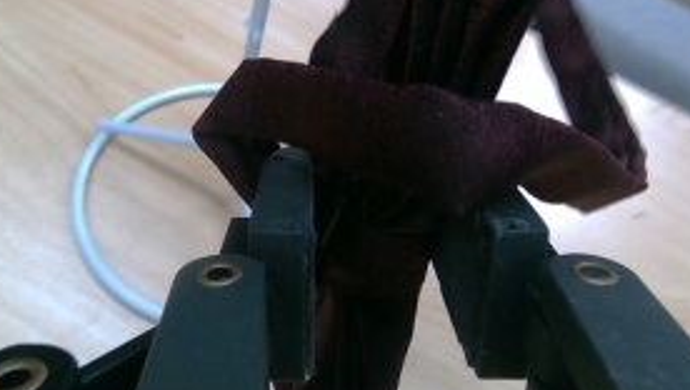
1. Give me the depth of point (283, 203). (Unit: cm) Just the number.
8.3
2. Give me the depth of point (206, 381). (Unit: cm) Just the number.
5.4
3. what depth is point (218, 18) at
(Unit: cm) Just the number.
32.4
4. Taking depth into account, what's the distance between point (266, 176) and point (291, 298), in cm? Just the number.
2.4
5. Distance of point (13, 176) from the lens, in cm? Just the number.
22.9
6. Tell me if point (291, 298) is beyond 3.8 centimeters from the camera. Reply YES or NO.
YES.
